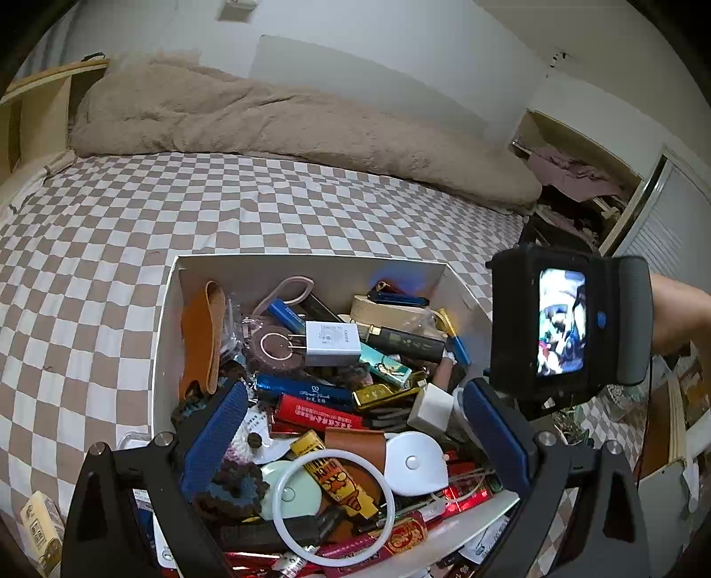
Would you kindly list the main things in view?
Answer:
Bed, checkered cover, rolled beige blanket, white box, assorted tubes, charger, white ring, gripper, device with screen, shelves.
How far back from the lens is the point at (318, 414), in centimetres? Leave out the unit.
Answer:
18.9
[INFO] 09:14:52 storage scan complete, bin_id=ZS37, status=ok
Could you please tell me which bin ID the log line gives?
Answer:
The bin ID in the log line is ZS37.
Can you estimate how far the white oval case at (416, 463) is from the point at (407, 343), in centimetres? Leave out the unit.
Answer:
12.2
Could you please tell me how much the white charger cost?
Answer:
Sorry, the photo can't tell me its price.
I want to know how far the point at (407, 343) is from the camera. Use centimetres. Leave out the unit.
Answer:
26.7
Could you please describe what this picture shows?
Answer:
A gripper reaches over a white box crammed with small odds and ends on a bed with a checkered cover, while a hand-held device with a lit screen appears on the right.
In this picture, how far from the camera is the white oval case at (416, 463), in centimetres? Leave out the unit.
Answer:
17.4
